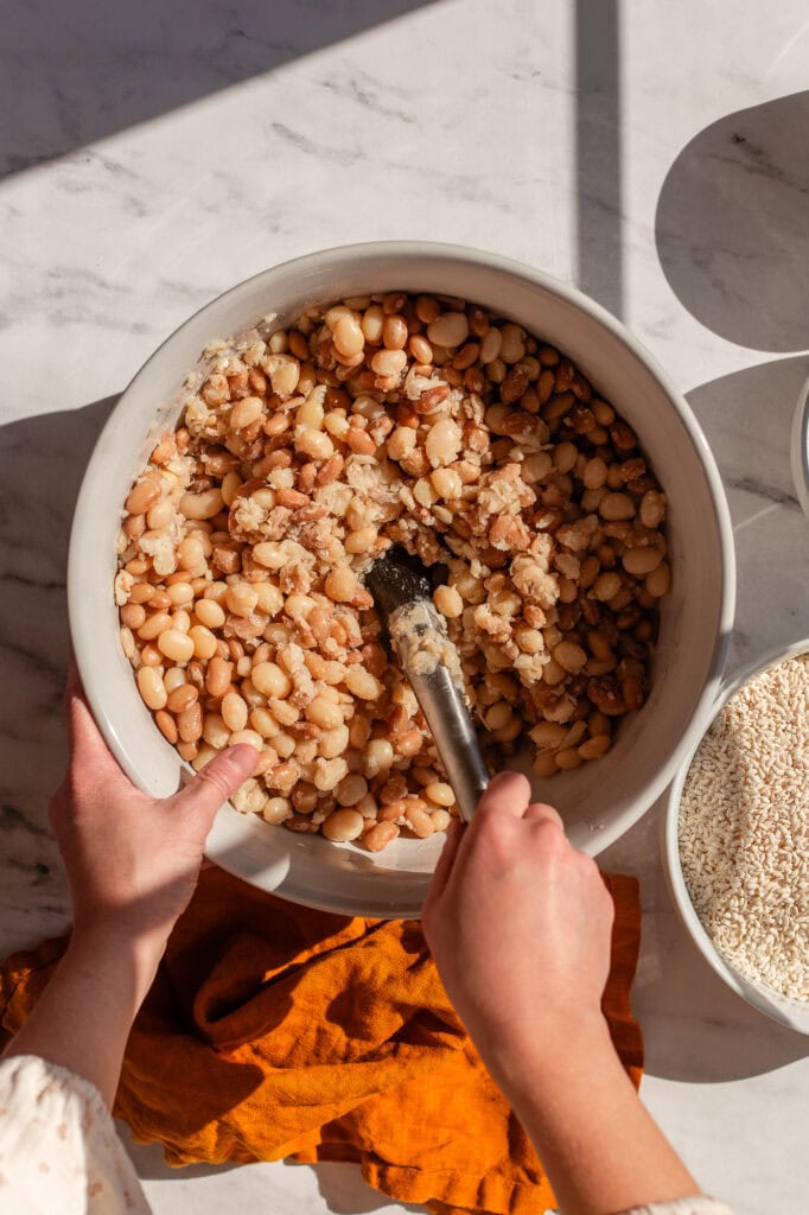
additional distance the spot at [782, 545] beyond the white ceramic bowl seen at [680, 622] (centimeters) ... 10.8
range to the pile of beans (centimeters) ... 69.6
line length the white ceramic bowl seen at [680, 622] to the pile of beans seen at [363, 491] (centimeters) ... 14.2
depth of the spot at [577, 413] (centimeters) ... 69.8
d(the spot at [108, 595], the spot at [577, 413]) (centimeters) ... 20.8
3D dist the spot at [782, 545] to the spot at [592, 653] (centimeters) ... 14.0
